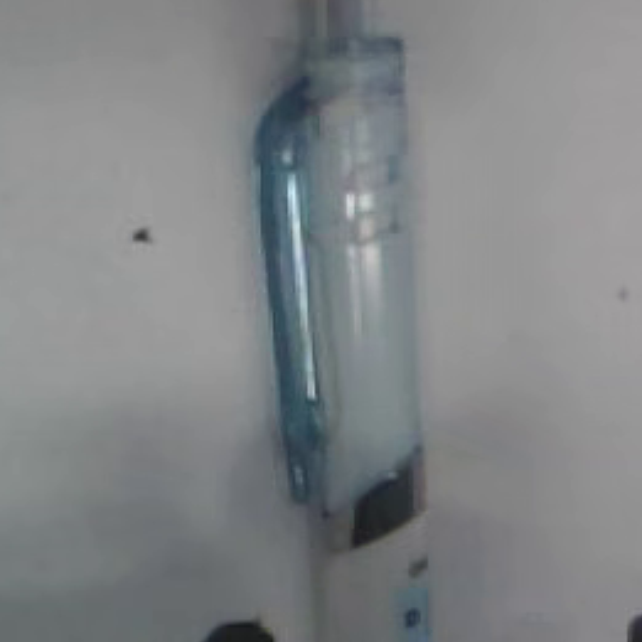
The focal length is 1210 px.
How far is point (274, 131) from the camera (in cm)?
12.2
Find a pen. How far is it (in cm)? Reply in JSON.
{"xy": [333, 136], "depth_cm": 11.9}
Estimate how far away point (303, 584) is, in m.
0.138
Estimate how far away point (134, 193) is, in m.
0.126
